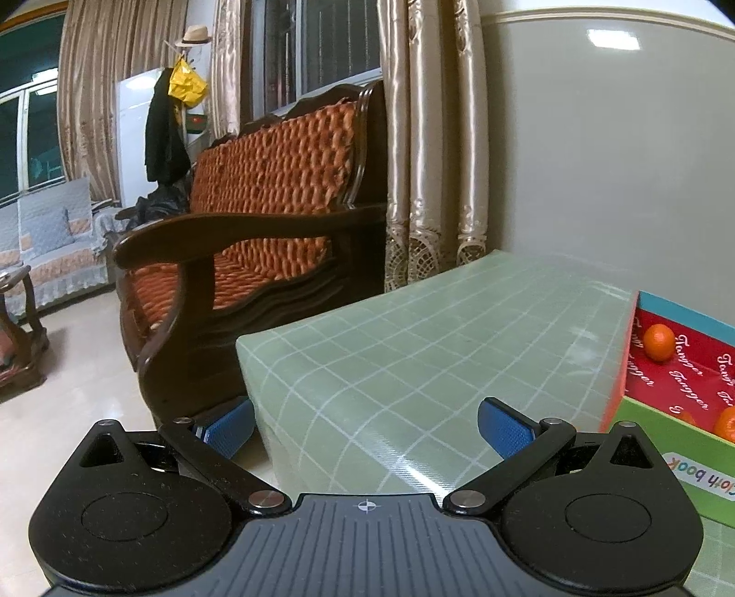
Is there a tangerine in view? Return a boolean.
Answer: true
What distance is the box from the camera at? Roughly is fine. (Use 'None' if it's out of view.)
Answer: 13 centimeters
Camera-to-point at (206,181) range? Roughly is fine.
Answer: 154 centimeters
